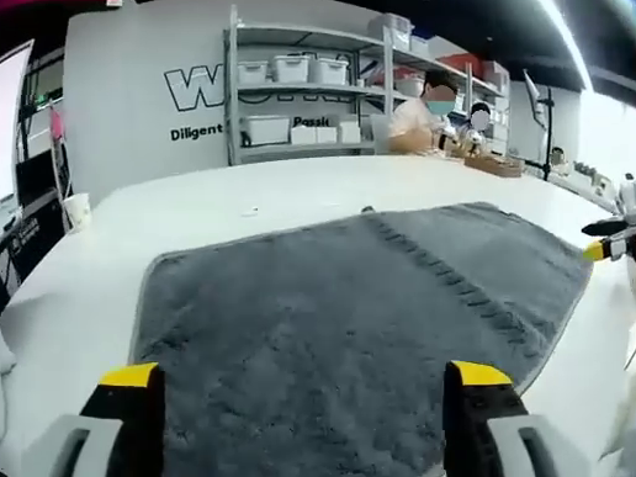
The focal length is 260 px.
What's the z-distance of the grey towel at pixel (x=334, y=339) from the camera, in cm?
Roughly 19.3cm.
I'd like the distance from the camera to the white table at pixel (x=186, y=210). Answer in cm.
49.5cm, roughly.
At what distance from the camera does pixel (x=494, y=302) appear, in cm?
Around 22.5cm.
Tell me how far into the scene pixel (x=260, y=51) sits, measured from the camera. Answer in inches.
83.7in from the camera.
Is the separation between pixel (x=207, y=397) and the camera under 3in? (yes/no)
No
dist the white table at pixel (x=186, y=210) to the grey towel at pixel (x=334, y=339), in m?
My estimate is 0.440m.
